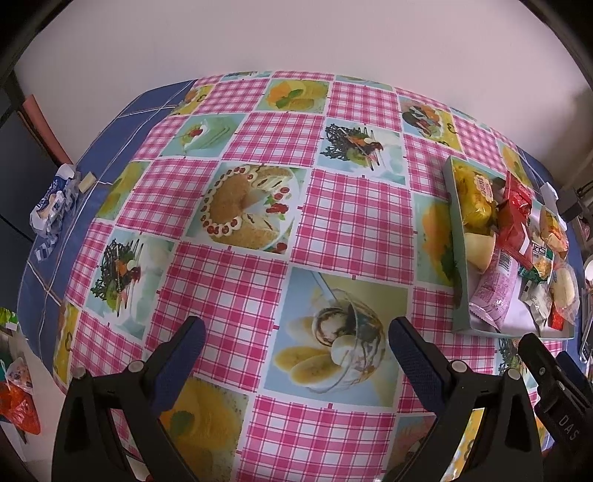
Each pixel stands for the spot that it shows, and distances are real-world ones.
Question: What's the spatial distance between the spot at pixel (456, 121) and the spot at pixel (216, 298)? Answer in a sentence.
Answer: The vector from the spot at pixel (456, 121) to the spot at pixel (216, 298) has a length of 50.8 cm.

Question: So how far away from us is the spot at pixel (353, 153) in this picture? Answer in a sentence.
Answer: The z-distance from the camera to the spot at pixel (353, 153) is 27.5 cm.

Question: What's the camera's distance to the spot at pixel (216, 298)? Answer in a sentence.
Answer: Looking through the camera, the spot at pixel (216, 298) is about 20.2 cm away.

